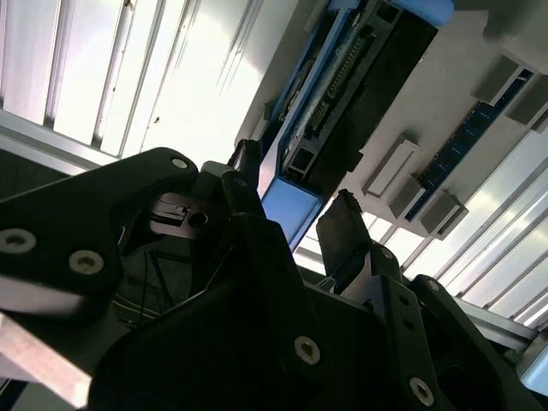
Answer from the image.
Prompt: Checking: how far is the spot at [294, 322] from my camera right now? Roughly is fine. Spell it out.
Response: seven centimetres

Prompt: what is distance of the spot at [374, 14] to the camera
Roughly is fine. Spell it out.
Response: ten centimetres

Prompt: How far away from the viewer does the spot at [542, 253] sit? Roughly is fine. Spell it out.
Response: thirty-four centimetres

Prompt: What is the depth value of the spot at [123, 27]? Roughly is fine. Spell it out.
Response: twenty-five centimetres

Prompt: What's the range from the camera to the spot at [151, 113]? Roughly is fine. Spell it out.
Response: twenty-eight centimetres

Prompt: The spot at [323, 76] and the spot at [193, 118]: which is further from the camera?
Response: the spot at [193, 118]

